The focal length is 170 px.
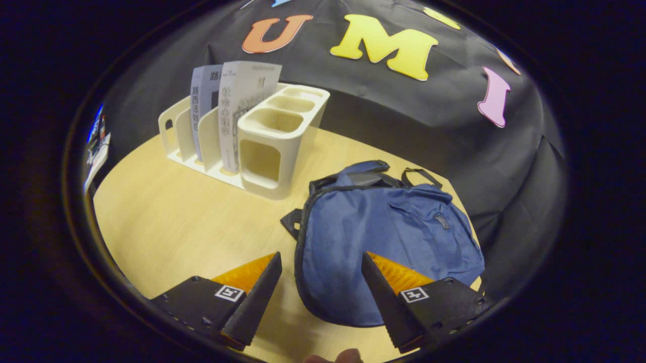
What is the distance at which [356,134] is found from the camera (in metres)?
0.651

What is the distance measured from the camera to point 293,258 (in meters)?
0.279

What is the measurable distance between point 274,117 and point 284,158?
0.122m

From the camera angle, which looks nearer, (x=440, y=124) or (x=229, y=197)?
(x=229, y=197)

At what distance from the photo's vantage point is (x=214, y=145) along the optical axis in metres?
0.342

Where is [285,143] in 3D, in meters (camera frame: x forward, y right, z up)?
(0.258, -0.054, 0.100)

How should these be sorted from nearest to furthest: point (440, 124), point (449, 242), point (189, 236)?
point (189, 236) < point (449, 242) < point (440, 124)

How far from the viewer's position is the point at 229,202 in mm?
329

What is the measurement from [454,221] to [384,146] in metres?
0.455

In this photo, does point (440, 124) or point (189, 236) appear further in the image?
point (440, 124)

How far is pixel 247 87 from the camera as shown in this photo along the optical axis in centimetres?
24.8

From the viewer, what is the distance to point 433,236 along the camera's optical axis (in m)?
0.299

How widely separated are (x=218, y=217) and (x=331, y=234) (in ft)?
0.763

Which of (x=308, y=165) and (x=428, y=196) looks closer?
(x=428, y=196)

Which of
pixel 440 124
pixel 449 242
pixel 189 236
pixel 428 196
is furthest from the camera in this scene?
pixel 440 124

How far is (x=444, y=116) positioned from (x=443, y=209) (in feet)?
1.387

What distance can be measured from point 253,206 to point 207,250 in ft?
0.477

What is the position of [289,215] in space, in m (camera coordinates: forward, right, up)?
(0.330, -0.058, -0.041)

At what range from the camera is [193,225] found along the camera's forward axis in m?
0.269

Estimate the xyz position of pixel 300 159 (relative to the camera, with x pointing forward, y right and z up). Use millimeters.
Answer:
(355, -40, 94)

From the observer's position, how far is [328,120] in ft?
2.087

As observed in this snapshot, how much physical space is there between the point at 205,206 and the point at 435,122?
0.803 meters

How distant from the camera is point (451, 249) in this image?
275 mm
